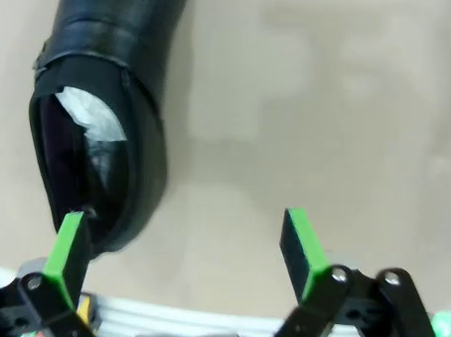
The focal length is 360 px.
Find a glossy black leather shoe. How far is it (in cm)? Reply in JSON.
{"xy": [99, 74], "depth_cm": 17.4}
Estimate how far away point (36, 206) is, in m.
0.319
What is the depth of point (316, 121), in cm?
23.9
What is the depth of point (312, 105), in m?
0.238
